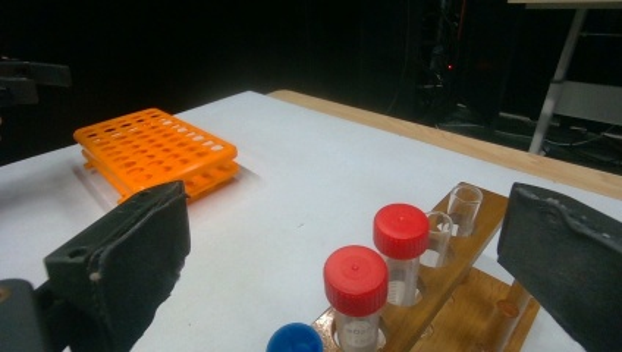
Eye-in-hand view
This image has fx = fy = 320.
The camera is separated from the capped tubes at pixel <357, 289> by 9.5 cm.
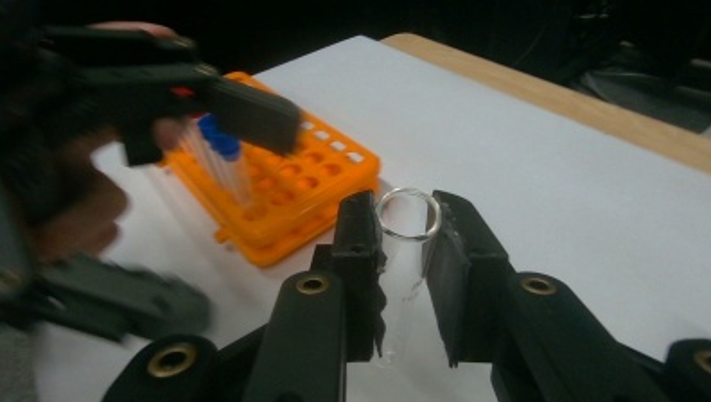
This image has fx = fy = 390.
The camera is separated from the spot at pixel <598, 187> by 33.3 cm.
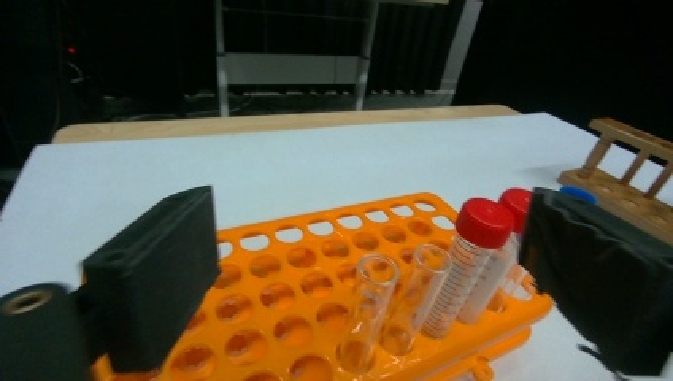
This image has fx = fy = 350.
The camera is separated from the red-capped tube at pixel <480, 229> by 13.1 cm.
